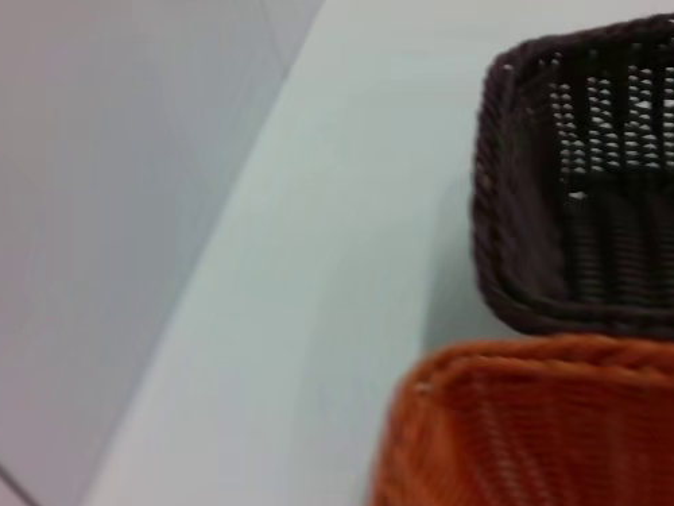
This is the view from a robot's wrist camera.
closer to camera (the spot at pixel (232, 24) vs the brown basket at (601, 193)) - The brown basket at (601, 193).
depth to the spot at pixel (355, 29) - 83.0 cm.
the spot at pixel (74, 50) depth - 48.7 cm.
